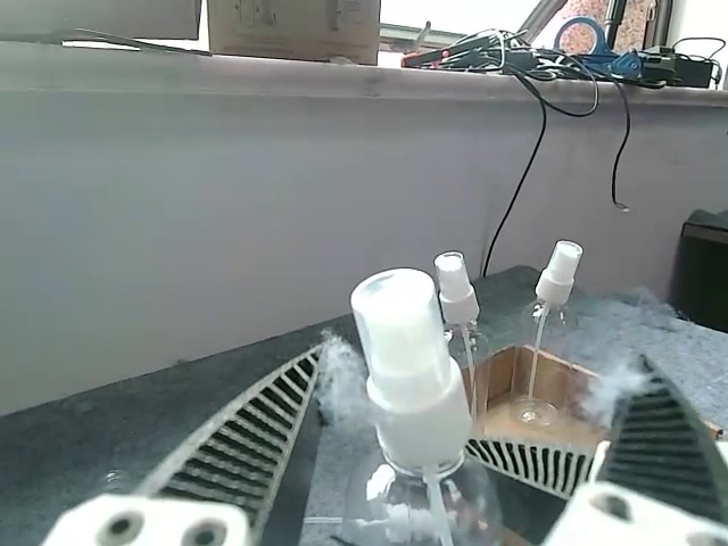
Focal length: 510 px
**How far is the point at (619,44) to the point at (418,248)? Answer in inches. Digits only.**
38.3

**How far is the point at (611,308) to the point at (358,175)? Answer in inches. Digits only.**
13.9

**How far is the point at (394,25) to the point at (344,145)? Answer in inches. Digits only.**
29.9

**The point at (394,25) further away than the point at (611,308)? Reply YES or NO.**
YES

**the depth at the point at (56,198)? Answer in inches. Digits only.**
15.3

**What's nearer the camera in this picture, the point at (619,44) or the point at (344,145)?**
point at (344,145)

**Give me the range from the camera to the point at (418,248). Answer in inches. Digits only.**
25.4

**What's the camera's distance to the point at (358,175)? Answer in inches. Digits only.**
21.9

